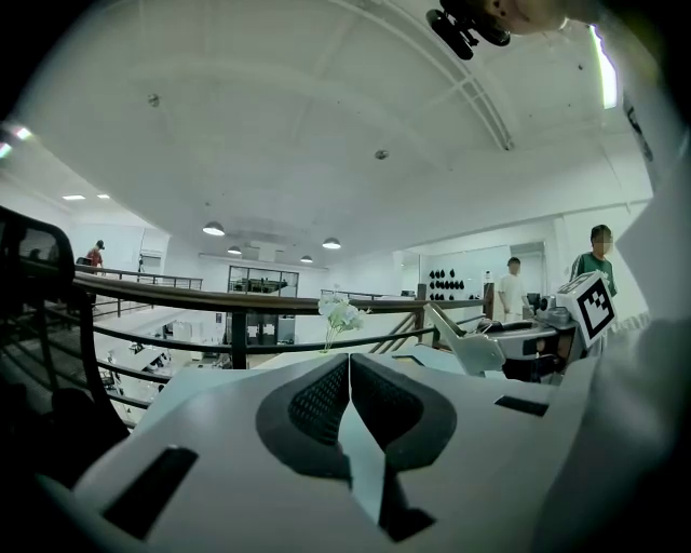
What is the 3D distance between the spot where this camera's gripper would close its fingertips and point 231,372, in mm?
606

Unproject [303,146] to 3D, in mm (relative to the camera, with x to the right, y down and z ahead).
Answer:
(-762, -2275, 2333)

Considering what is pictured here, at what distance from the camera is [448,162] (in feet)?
8.29

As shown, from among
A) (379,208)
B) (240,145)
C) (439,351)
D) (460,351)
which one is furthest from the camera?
(379,208)

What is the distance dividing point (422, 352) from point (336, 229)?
4.82m

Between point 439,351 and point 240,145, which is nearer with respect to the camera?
point 439,351

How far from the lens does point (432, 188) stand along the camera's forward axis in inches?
120.29

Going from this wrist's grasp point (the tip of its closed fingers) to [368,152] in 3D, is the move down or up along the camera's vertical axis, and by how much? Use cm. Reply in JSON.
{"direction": "up", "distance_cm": 229.1}

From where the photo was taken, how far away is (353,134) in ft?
7.04

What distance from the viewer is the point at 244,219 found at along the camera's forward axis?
4.22 metres

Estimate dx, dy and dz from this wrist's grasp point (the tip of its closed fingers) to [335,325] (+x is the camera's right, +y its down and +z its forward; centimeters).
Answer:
(-4.4, 8.8, 35.1)

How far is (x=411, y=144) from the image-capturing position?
7.360ft

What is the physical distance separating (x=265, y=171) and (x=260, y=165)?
0.536 ft

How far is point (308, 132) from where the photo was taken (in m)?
2.07

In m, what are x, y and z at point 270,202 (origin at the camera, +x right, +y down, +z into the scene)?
(-1.974, -1.906, 3.720)

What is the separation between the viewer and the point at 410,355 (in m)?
0.73

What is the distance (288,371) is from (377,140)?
3.23 metres

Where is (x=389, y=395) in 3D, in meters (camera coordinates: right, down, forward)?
(0.020, 0.057, 0.067)

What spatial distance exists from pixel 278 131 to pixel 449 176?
10.843 feet

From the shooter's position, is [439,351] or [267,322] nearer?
[439,351]

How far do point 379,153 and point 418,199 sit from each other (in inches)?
71.93

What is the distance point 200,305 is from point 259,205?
165.41 inches

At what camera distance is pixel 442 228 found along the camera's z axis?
116.72 inches

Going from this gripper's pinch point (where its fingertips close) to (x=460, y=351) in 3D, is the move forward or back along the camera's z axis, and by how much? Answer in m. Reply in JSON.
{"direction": "forward", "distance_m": 0.065}

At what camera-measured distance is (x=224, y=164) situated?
227.1cm

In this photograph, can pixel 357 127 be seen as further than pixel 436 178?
No

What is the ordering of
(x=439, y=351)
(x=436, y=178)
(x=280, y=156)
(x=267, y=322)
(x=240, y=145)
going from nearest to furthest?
(x=439, y=351) → (x=240, y=145) → (x=280, y=156) → (x=436, y=178) → (x=267, y=322)
